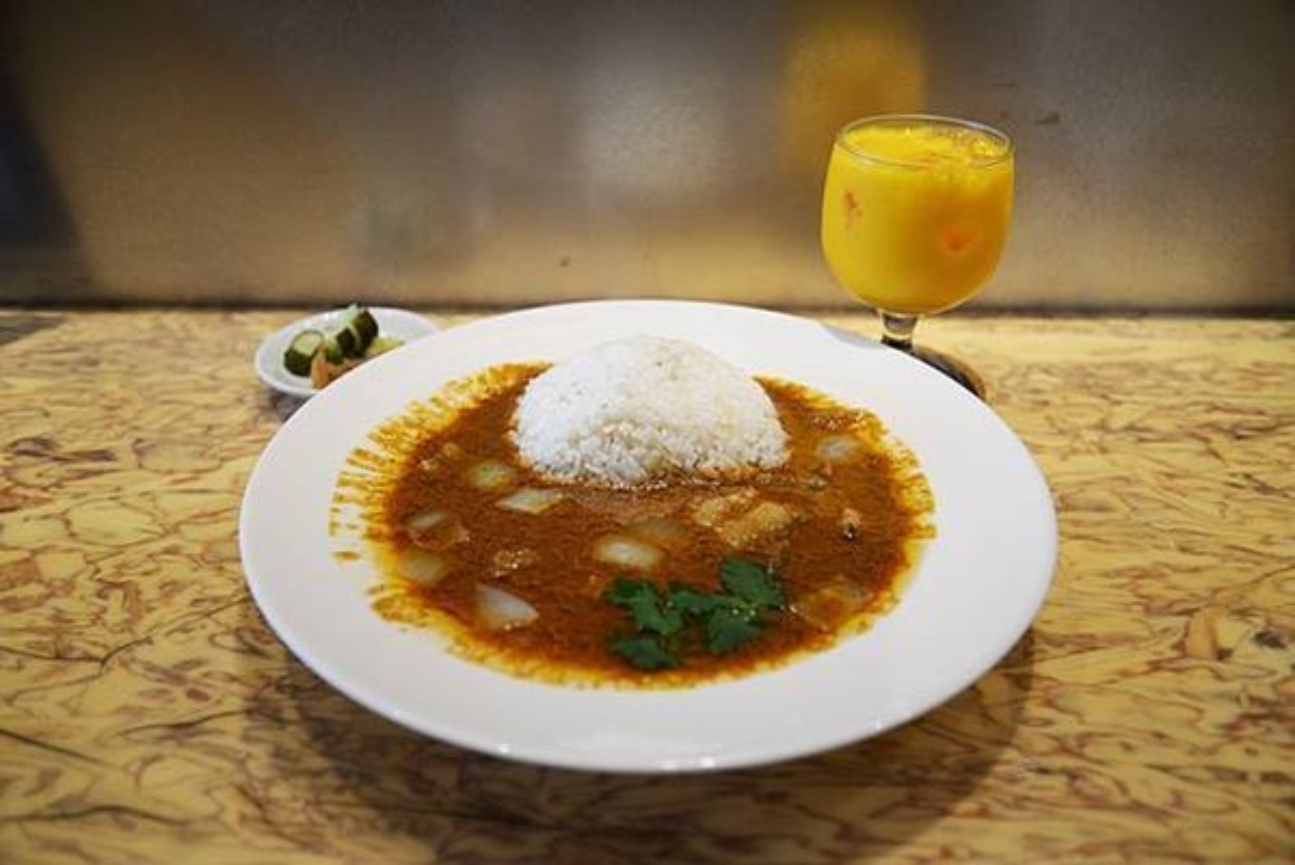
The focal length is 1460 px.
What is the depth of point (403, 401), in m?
0.59
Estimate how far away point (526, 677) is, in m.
0.45
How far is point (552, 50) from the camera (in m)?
0.67
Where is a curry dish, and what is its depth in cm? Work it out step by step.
Pixel: (621, 541)
Edge pixels: (336, 507), (928, 537)
Apparent span = sqrt((928 - 336)**2 + (537 - 507)**2) = 593 px
True span ~ 21.2 cm
Depth = focal length * true span / apparent span = 1460 * 21.2 / 593 = 52.2 cm
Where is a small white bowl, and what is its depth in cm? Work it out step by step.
Pixel: (329, 325)
Edge pixels: (258, 368), (426, 318)
Apparent span = sqrt((426 - 258)**2 + (368 - 318)**2) = 175 px
True span ~ 8.3 cm
Depth = focal length * true span / apparent span = 1460 * 8.3 / 175 = 69.2 cm
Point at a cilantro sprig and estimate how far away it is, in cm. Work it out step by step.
Pixel: (692, 615)
Edge pixels: (608, 641), (781, 593)
Apparent span = sqrt((781 - 608)**2 + (641 - 593)**2) = 180 px
True span ~ 5.8 cm
Depth = focal length * true span / apparent span = 1460 * 5.8 / 180 = 47.0 cm
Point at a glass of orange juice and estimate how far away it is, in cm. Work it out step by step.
Pixel: (917, 217)
Edge pixels: (906, 351), (924, 115)
Apparent span = sqrt((924 - 906)**2 + (351 - 115)**2) = 237 px
True span ~ 9.8 cm
Depth = focal length * true span / apparent span = 1460 * 9.8 / 237 = 60.4 cm
